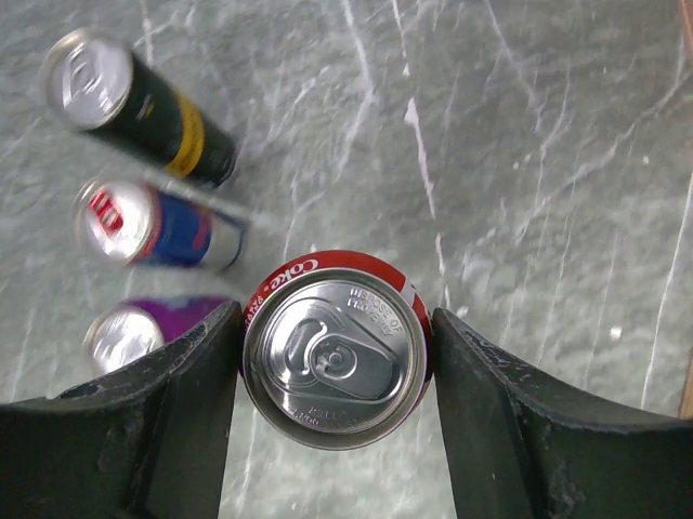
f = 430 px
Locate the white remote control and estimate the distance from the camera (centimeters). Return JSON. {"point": null, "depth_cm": null}
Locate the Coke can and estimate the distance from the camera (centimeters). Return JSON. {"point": [336, 372], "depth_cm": 12.4}
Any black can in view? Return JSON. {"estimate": true}
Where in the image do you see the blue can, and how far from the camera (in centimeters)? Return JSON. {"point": [162, 225], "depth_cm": 23.7}
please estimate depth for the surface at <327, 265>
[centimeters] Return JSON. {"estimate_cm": 12.6}
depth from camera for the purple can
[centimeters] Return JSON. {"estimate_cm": 24.5}
